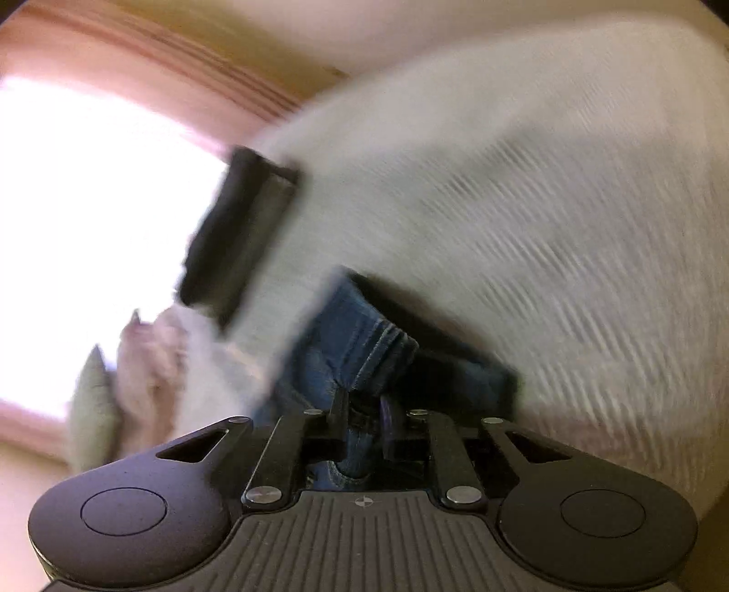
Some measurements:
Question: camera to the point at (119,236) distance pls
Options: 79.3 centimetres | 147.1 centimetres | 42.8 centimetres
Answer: 147.1 centimetres

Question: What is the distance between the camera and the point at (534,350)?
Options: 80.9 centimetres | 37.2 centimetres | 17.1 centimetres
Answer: 17.1 centimetres

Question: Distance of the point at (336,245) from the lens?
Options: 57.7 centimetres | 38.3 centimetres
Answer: 38.3 centimetres

